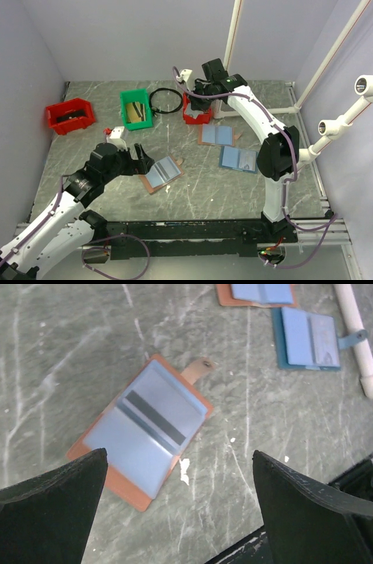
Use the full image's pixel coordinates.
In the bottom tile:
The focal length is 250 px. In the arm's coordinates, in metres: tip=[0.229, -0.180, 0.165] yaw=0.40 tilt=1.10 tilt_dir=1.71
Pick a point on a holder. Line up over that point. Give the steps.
Holder: pixel (136, 442)
Where the gripper would land: (128, 458)
Error right in the image ≈ 0.010 m
Error up in the image ≈ 0.018 m
Image right, in the arm's axes = (cos(yaw), sin(yaw)) = (cos(0.40), sin(0.40)) = (0.921, 0.389)
Image up, in the arm's axes = (-sin(yaw), cos(yaw)) = (-0.389, 0.921)
Move = error right · image right + error up · image up = 0.010 · (0.921, 0.389) + 0.018 · (-0.389, 0.921) = (0.002, 0.020) m
New position = tip + move = (0.229, -0.180) + (0.002, 0.020) = (0.231, -0.160) m
Distance to move = √(0.002² + 0.020²) = 0.02010 m
Lined up already (within 0.02 m)? 0.02010 ≥ 0.02, so no
